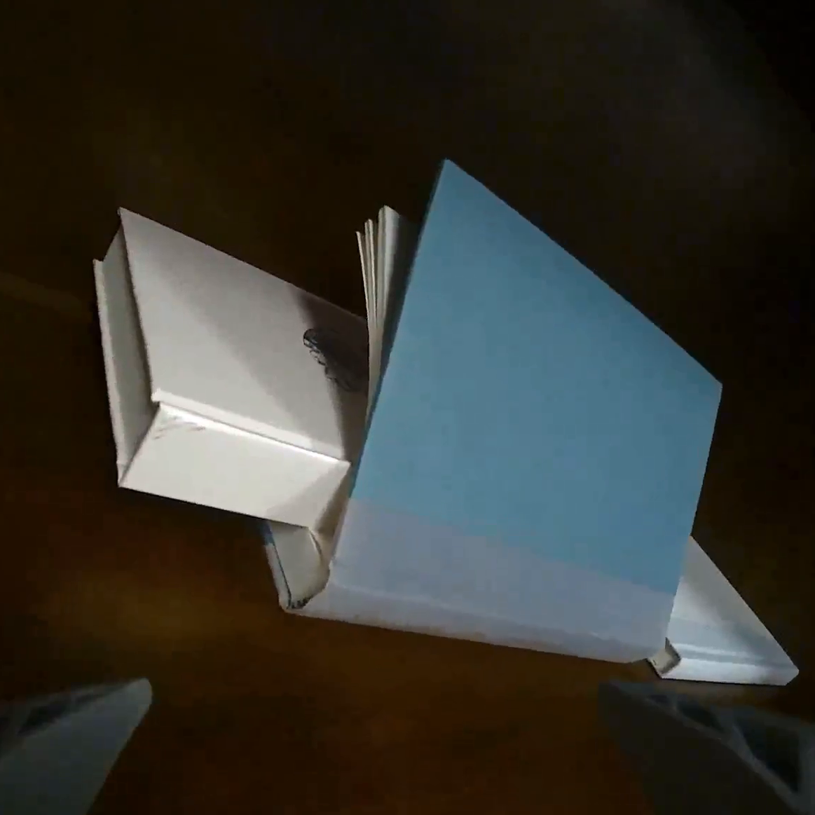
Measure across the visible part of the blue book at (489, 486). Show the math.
Physical size ≈ 17.4 cm
Edge pixels: (454, 635), (548, 237)
Apparent size = √((548 - 454)² + (635 - 237)²) = 409 px
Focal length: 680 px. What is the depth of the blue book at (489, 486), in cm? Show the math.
Distance from the camera = focal length · physical size / apparent size = 680 · 17.4 / 409 = 28.9 cm
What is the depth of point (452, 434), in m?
0.26
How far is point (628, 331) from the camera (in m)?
0.33
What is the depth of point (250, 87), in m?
0.28
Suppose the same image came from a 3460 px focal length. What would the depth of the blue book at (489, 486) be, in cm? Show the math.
Distance from the camera = focal length · physical size / apparent size = 3460 · 17.4 / 409 = 147.2 cm
